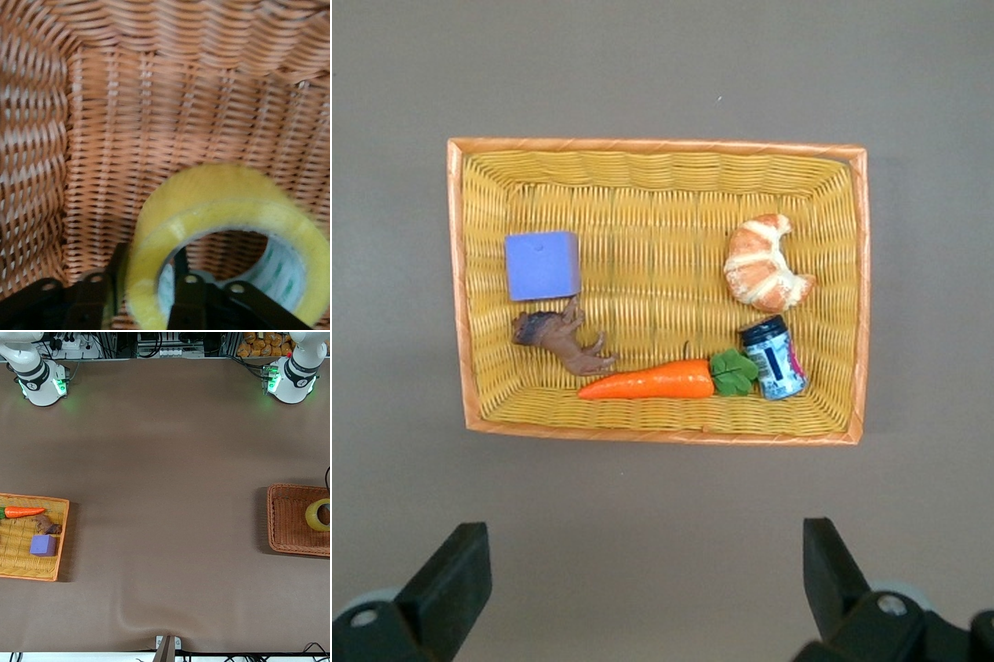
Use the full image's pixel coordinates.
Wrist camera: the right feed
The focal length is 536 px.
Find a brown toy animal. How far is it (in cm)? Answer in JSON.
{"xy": [561, 338], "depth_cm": 54.5}
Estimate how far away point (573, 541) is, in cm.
59.6
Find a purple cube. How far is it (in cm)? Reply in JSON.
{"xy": [543, 263], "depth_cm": 50.5}
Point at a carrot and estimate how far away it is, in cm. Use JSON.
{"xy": [650, 382], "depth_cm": 54.9}
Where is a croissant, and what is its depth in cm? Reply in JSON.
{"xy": [765, 261], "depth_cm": 51.7}
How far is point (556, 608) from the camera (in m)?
0.604
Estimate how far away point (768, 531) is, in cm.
58.9
